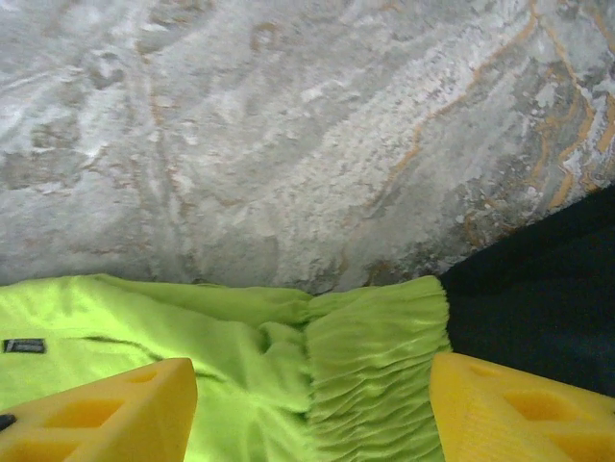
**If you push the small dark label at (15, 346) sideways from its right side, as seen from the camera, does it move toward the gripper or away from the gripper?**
away from the gripper

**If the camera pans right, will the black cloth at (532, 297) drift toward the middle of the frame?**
yes

